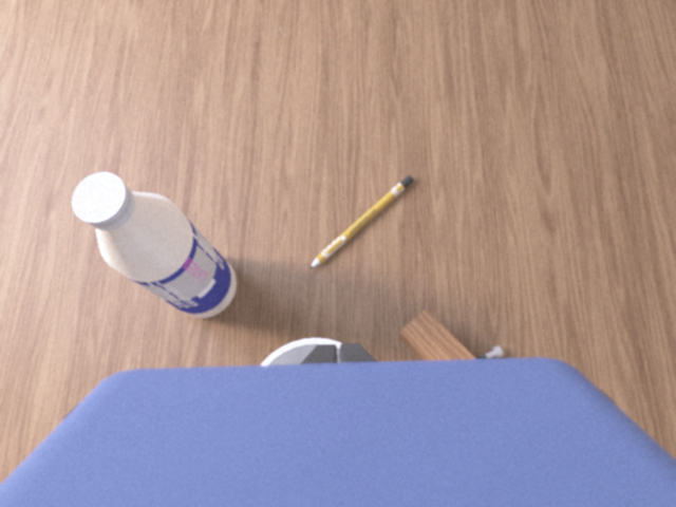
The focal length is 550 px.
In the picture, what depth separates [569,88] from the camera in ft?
1.637

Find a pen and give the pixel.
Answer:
(362,221)

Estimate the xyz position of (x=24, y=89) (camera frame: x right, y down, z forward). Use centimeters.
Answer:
(-32.0, -16.8, 56.3)

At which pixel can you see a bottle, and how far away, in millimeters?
[155,245], 337 millimeters

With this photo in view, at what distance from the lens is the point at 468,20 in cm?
53.5

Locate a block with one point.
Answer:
(432, 339)

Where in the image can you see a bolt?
(492, 354)

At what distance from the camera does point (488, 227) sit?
1.519 feet

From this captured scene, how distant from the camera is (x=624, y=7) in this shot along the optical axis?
0.522 m

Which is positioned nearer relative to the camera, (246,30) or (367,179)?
(367,179)

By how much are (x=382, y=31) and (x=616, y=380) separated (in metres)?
0.376

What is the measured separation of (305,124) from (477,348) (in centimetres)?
25.4

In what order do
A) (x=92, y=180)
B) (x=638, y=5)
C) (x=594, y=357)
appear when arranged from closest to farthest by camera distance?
(x=92, y=180) < (x=594, y=357) < (x=638, y=5)

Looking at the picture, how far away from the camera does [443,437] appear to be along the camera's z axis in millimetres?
66

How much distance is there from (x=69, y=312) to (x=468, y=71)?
1.375ft

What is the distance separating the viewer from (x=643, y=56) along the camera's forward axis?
502 millimetres

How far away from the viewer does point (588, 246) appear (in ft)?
1.472

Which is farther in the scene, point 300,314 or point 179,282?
point 300,314

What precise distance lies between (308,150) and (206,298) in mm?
169

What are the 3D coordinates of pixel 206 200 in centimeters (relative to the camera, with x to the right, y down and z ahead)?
(-11.9, -4.8, 49.9)

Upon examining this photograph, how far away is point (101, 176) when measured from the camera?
309 mm
